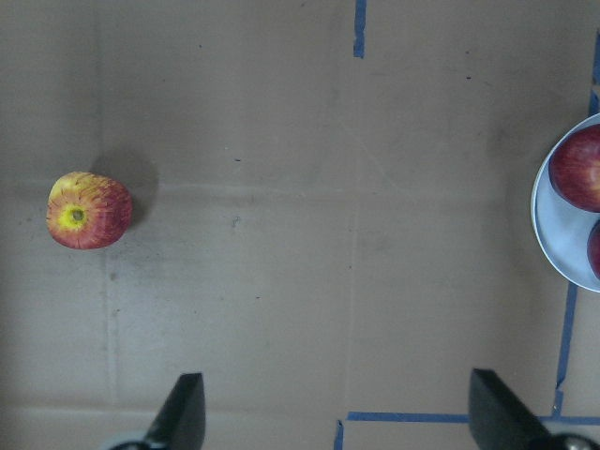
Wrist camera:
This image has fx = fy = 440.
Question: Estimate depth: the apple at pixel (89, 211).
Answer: Approx. 37.2 centimetres.

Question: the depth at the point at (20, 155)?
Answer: Approx. 42.6 centimetres.

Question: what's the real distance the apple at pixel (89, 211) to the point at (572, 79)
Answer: Approx. 46.9 centimetres.

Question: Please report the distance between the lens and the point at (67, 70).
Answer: Approx. 41.5 centimetres.

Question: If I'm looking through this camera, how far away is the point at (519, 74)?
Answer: Approx. 42.3 centimetres.

